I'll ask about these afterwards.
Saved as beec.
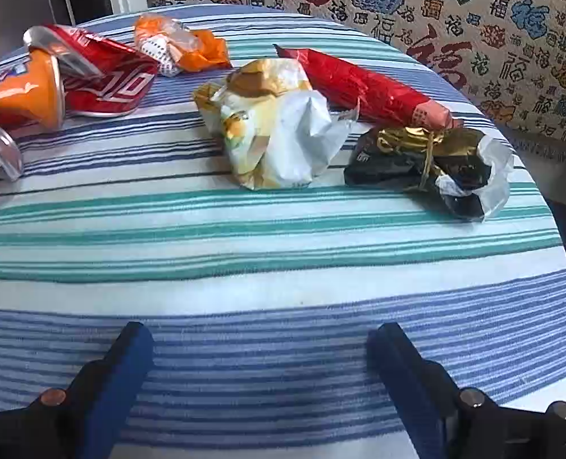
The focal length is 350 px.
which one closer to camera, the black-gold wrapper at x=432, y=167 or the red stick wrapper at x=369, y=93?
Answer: the black-gold wrapper
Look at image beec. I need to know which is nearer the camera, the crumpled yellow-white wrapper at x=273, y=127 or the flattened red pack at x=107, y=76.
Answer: the crumpled yellow-white wrapper
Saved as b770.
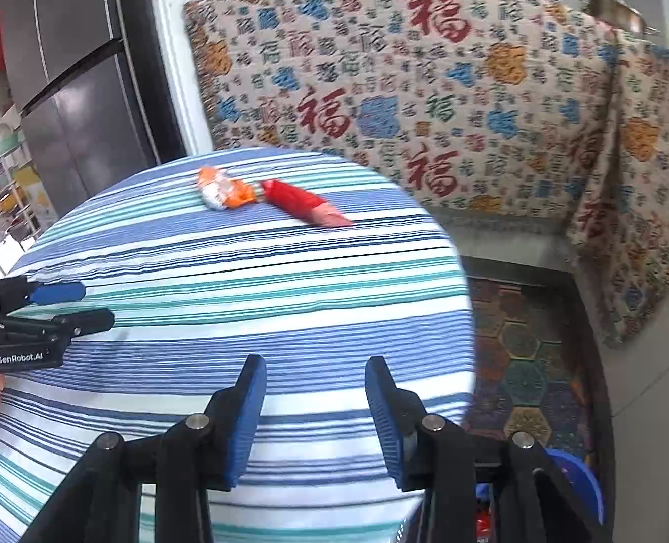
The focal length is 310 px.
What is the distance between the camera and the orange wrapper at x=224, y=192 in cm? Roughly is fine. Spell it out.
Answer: thirty-four centimetres
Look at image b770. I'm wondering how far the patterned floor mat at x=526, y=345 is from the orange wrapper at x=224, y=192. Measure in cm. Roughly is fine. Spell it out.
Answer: seventy-eight centimetres
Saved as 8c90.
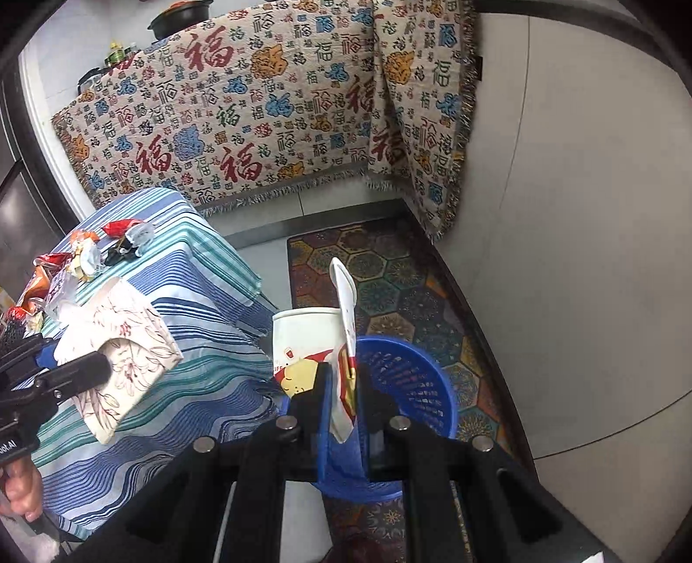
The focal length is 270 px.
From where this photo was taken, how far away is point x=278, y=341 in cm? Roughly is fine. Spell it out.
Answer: sixteen centimetres
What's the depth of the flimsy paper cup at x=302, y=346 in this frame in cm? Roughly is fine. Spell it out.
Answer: fifteen centimetres
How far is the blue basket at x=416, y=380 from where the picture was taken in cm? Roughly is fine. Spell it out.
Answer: forty-three centimetres
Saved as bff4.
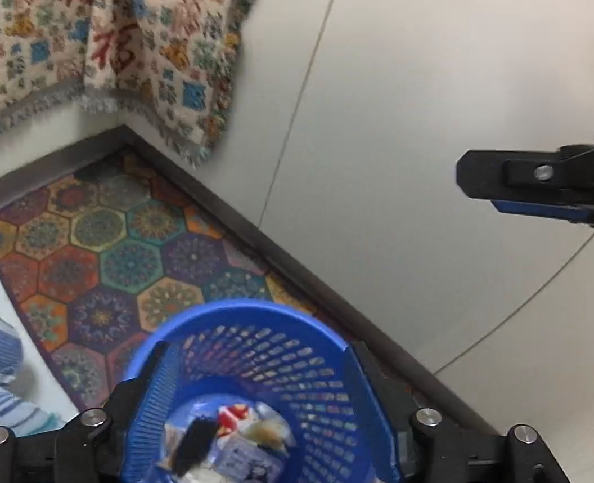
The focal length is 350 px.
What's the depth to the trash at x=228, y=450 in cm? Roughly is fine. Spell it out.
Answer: forty-two centimetres
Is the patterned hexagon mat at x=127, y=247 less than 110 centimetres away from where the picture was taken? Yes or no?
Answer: yes
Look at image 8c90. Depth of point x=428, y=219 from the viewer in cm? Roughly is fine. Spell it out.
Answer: sixty-three centimetres
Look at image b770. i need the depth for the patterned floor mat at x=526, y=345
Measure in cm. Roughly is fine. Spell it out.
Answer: sixty-nine centimetres
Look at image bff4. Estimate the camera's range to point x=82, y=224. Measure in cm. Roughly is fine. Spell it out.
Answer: sixty-three centimetres
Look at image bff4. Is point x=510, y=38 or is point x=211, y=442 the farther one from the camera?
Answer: point x=211, y=442
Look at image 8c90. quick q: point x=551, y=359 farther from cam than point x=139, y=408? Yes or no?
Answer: yes
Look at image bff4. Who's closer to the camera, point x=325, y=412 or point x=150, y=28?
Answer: point x=325, y=412
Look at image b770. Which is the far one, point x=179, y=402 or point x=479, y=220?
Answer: point x=479, y=220
